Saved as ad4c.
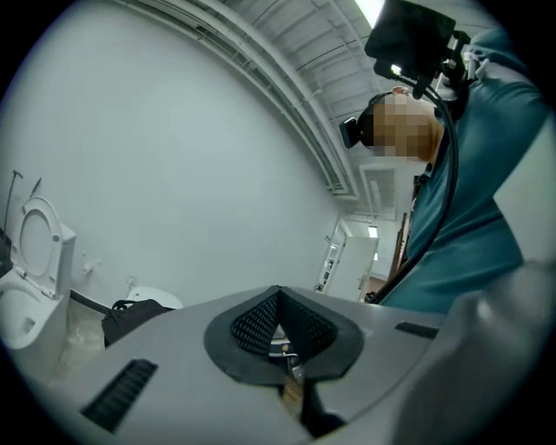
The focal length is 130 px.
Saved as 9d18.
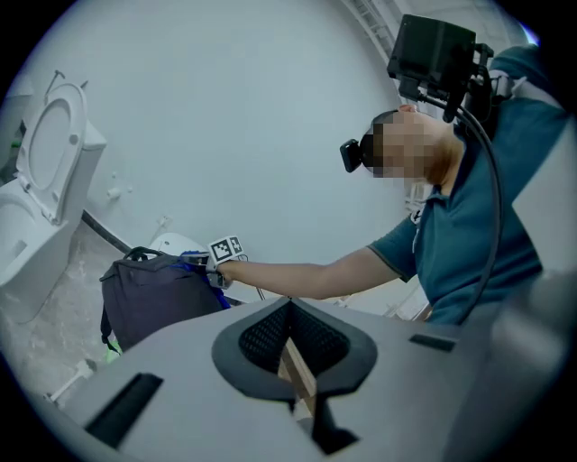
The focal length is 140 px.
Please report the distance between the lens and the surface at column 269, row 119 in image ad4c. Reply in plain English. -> The depth is 122 cm.
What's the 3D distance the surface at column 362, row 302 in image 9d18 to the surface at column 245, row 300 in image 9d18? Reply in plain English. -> ~232 cm
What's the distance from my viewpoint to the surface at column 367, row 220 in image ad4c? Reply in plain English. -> Its depth is about 248 cm.
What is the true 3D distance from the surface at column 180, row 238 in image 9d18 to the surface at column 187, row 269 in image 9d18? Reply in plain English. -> That's roughly 30 cm.
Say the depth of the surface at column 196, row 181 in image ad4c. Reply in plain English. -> 88 cm, roughly.
